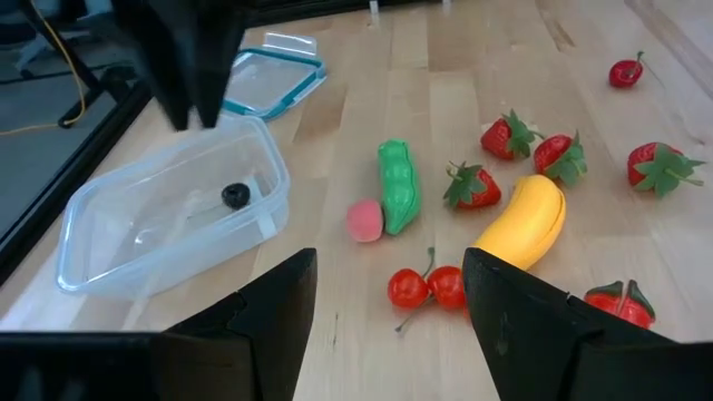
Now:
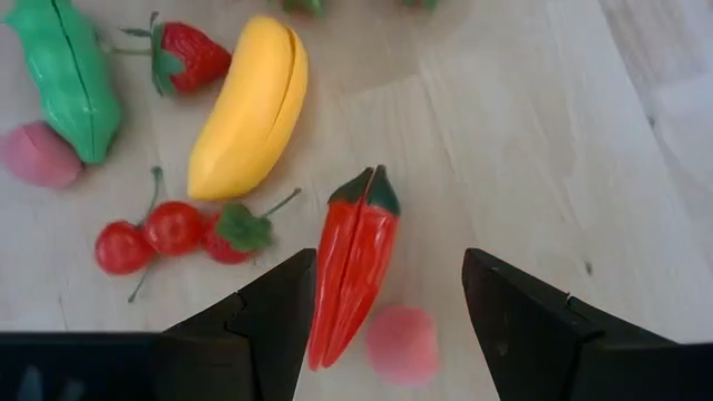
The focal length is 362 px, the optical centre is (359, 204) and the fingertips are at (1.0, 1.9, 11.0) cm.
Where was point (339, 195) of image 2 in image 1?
[597, 291]
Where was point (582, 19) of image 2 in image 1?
out of view
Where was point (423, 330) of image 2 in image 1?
out of view
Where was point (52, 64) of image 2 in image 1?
[398, 171]
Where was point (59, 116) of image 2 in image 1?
[392, 200]
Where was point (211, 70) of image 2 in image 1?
[491, 199]
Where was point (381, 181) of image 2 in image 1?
[636, 290]
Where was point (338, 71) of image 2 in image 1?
[581, 222]
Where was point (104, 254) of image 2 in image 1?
[398, 286]
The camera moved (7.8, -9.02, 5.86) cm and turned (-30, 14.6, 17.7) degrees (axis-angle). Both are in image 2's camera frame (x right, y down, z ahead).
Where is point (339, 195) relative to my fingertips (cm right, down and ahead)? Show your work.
Same point in image 1: (597, 291)
Lens distortion: small
With the camera's turn undone = (597, 291) rotated by (30, -14.6, -17.7) degrees = (476, 40)
Disparity in y = 40 - 195 = -155 px
Pixels from centre = 40 - 204 = -164 px
Depth = (focal length × move down - pixels from centre × move ahead) / disparity = (362 × (-9.02) - (-164) × 5.86) / (-155) = (-3265.24 - (-961.04)) / (-155) = -2304.2 / (-155) = 14.9 cm
Right of the camera = (x - centre x) × depth / focal length = (339 - 359) × 14.9 / 362 = -0.8 cm
Down from the camera = (y - centre y) × depth / focal length = (195 - 204) × 14.9 / 362 = -0.4 cm
From the fingertips = (right, down, depth) - fingertips = (-0.8, -0.4, 14.9) - (1.0, 1.9, 11.0) = (-1.8, -2.3, 3.9) cm
Between the fingers? no
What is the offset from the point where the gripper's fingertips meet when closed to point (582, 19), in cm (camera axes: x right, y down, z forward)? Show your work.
Same point in image 1: out of view, so can't triangulate
Depth by eye ≈ 17.6 cm
Right of the camera ≈ 11.0 cm
Down from the camera ≈ -9.1 cm
From the fingertips = (right, down, depth) - fingertips = (11.0, -9.1, 17.6) - (1.0, 1.9, 11.0) = (10.0, -11.0, 6.6) cm
Between the fingers? no
